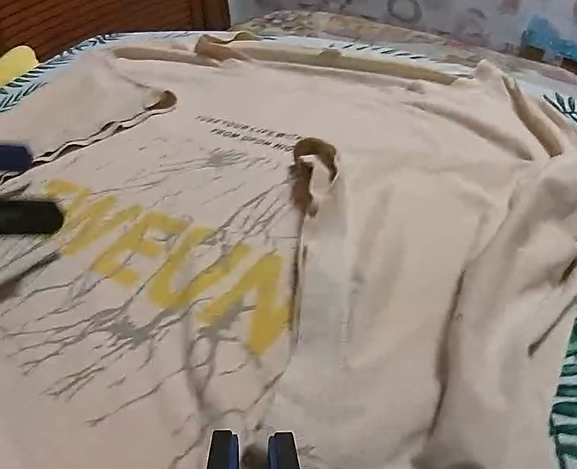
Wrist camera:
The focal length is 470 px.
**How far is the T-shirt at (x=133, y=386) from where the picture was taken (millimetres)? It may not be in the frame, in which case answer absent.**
~142 millimeters

